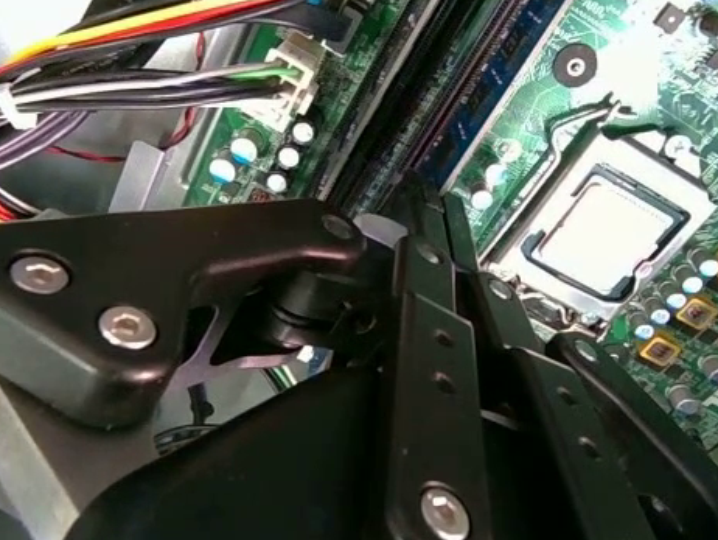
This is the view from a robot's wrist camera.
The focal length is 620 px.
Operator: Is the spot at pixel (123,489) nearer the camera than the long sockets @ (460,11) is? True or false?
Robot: True.
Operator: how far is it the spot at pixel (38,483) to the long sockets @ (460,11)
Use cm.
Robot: 13.7 cm.
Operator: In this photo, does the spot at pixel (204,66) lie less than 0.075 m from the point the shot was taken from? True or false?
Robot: False.
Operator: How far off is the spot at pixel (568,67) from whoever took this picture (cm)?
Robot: 16.4 cm.
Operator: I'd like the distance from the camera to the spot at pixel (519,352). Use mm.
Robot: 105 mm.
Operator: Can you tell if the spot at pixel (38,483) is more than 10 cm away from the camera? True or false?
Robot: False.
